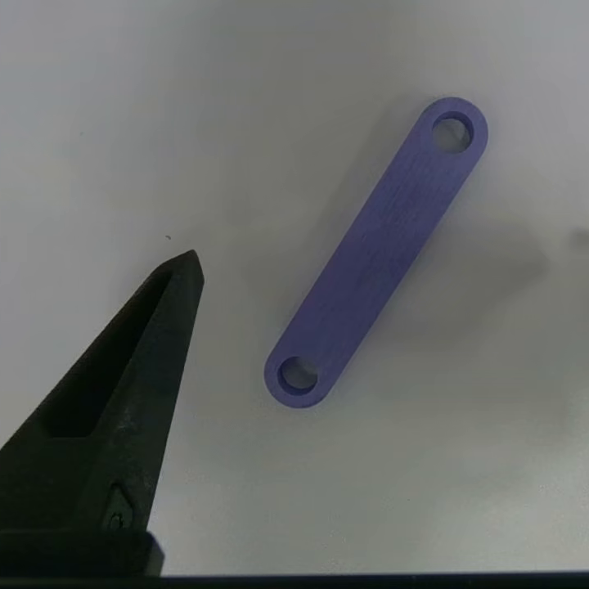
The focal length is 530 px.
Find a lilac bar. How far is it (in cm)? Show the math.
Position in the image: (427, 173)
Edge pixels: (280, 401), (471, 103)
Apparent size = √((471 - 280)² + (401 - 103)²) = 354 px
Actual size ≈ 8.8 cm
Distance = focal length × actual size / apparent size = 530 × 8.8 / 354 = 13.2 cm
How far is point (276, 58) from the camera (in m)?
0.139
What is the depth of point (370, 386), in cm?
14.3
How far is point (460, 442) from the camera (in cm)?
14.2
